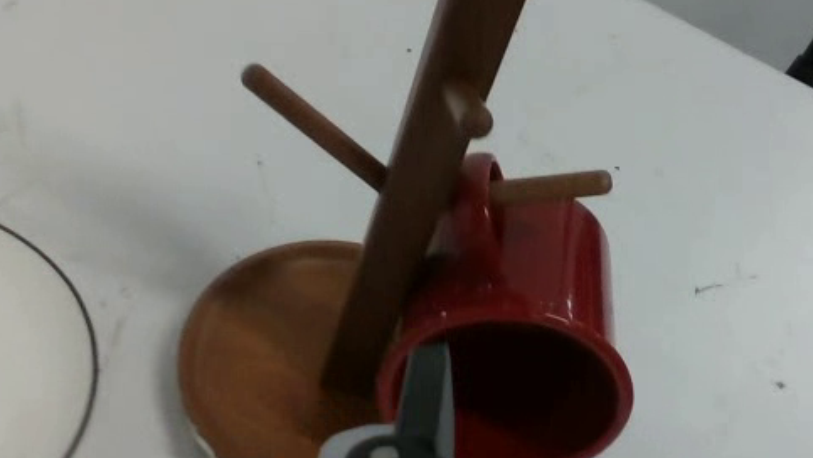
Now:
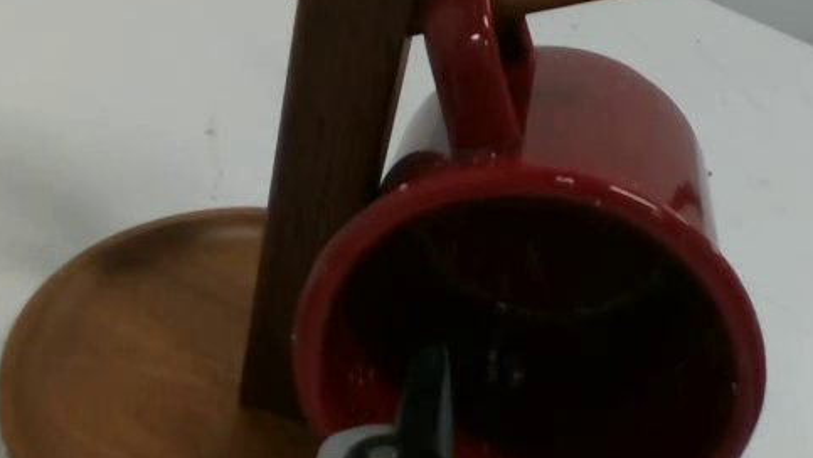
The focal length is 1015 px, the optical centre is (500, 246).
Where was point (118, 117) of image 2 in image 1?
[192, 153]
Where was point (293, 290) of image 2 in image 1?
[361, 331]
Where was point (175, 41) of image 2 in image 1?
[219, 76]
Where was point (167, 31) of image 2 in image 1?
[211, 67]
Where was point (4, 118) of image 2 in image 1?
[115, 161]
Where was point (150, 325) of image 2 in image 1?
[257, 334]
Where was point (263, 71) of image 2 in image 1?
hidden
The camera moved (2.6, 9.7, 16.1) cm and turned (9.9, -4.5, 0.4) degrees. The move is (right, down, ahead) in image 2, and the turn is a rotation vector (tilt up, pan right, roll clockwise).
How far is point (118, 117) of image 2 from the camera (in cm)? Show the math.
In image 1: (192, 153)
Lens distortion: small
Corrected for the turn = (192, 153) rotated by (-9.9, 4.5, -0.4) degrees = (278, 331)
Disparity in y = 331 - 117 = 214 px
Pixels from centre = 331 - 246 = 85 px
Depth = (focal length * move down - pixels from centre * move ahead) / disparity = (1015 * 9.7 - 85 * 16.1) / 214 = (9845.5 - 1368.5) / 214 = 8477 / 214 = 39.6 cm
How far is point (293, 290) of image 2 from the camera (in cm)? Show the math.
In image 1: (361, 331)
Lens distortion: small
Corrected for the turn = (361, 331) rotated by (-9.9, 4.5, -0.4) degrees = (440, 511)
Disparity in y = 511 - 290 = 221 px
Pixels from centre = 511 - 246 = 265 px
Depth = (focal length * move down - pixels from centre * move ahead) / disparity = (1015 * 9.7 - 265 * 16.1) / 221 = (9845.5 - 4266.5) / 221 = 5579 / 221 = 25.2 cm
